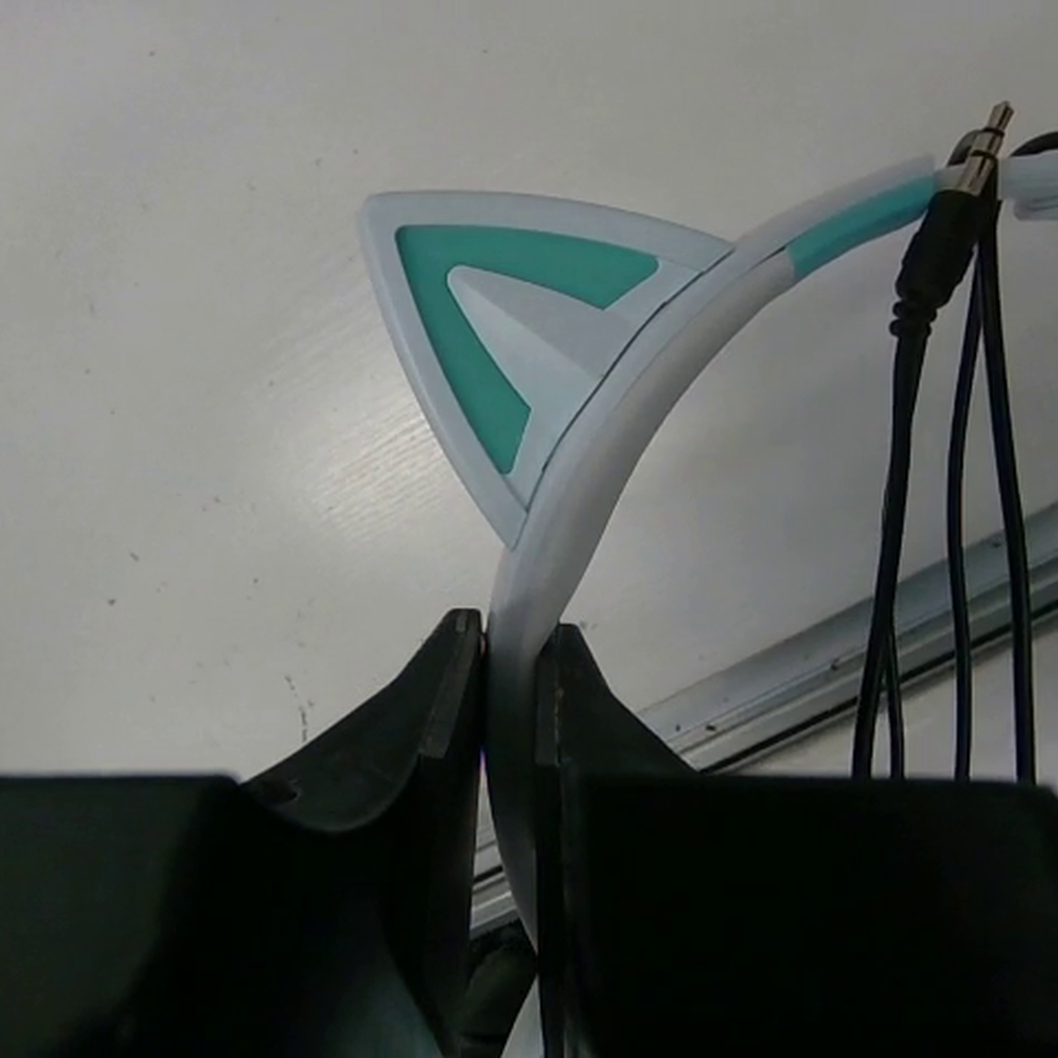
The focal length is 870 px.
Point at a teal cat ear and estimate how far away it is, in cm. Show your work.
Position in the image: (512, 296)
Edge pixels: (366, 207), (600, 380)
Span in the image = sqrt((600 - 366)^2 + (380 - 207)^2) = 291 px
Actual span: about 4.0 cm
Distance from the camera = focal length * actual span / span in the image = 870 * 4.0 / 291 = 12.0 cm
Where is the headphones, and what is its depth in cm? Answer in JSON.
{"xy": [552, 320], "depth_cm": 12.0}
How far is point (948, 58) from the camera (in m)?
0.301
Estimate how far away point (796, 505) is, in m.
0.342
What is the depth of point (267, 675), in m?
0.395
